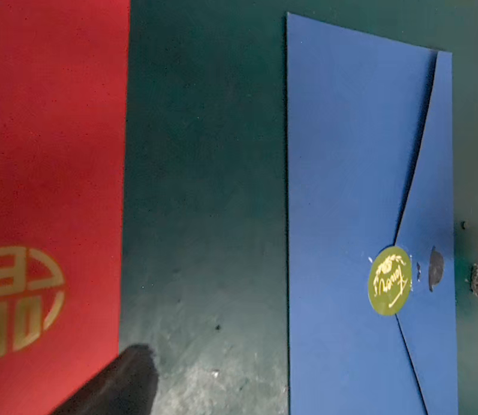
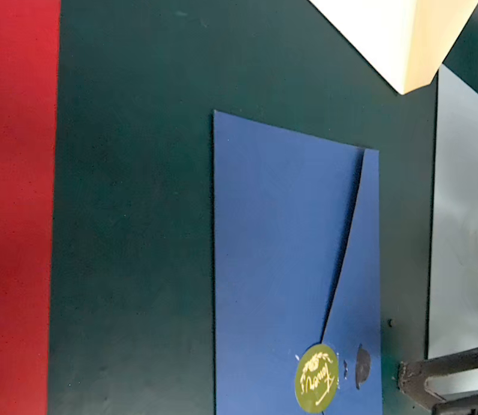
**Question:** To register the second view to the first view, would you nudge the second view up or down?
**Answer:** up

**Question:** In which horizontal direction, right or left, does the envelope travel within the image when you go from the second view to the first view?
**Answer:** right

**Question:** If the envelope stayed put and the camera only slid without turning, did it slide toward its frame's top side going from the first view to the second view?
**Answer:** yes

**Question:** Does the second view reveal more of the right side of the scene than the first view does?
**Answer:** yes

